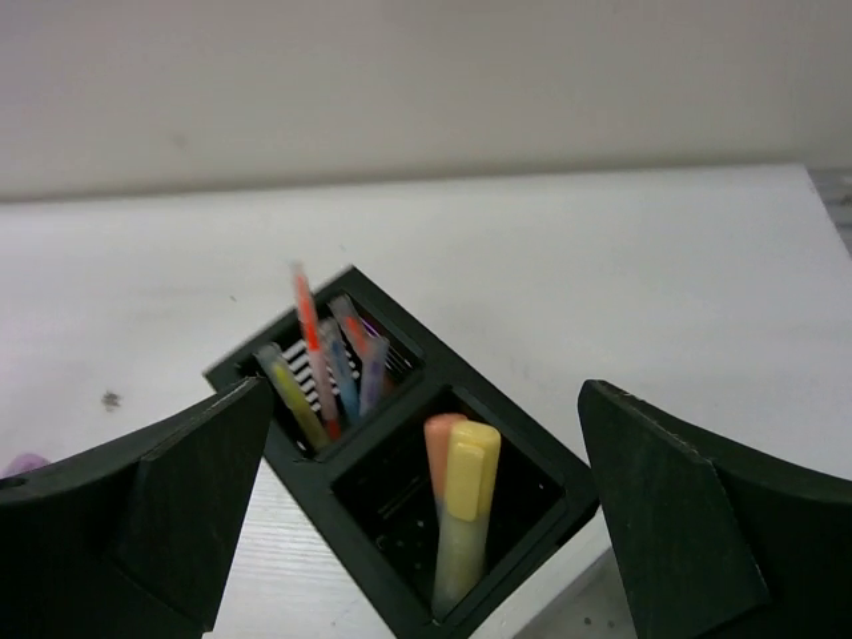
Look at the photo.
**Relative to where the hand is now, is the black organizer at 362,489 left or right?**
Left.

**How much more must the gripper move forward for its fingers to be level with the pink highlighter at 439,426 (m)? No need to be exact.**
0.05m.

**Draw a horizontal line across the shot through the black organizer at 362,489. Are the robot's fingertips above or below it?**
Above.

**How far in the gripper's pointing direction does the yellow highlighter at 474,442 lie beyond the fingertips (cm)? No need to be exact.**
3cm.

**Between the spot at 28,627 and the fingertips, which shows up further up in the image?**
The fingertips.

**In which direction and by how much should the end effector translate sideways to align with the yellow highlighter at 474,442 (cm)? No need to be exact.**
Right by 2cm.

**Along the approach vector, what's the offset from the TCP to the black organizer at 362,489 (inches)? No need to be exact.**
1in.

